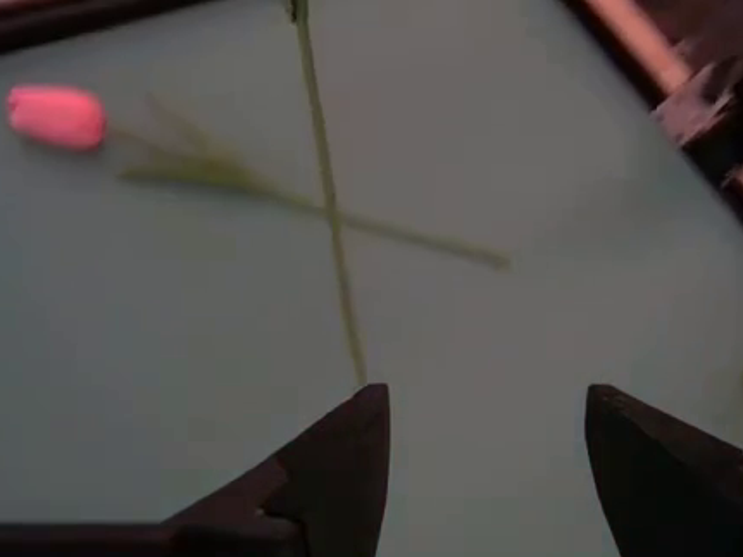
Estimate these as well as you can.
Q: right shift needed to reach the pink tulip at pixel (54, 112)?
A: No.
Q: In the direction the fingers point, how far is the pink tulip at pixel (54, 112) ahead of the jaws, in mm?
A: 247
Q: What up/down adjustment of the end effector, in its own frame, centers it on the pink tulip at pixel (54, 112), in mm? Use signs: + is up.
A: 57
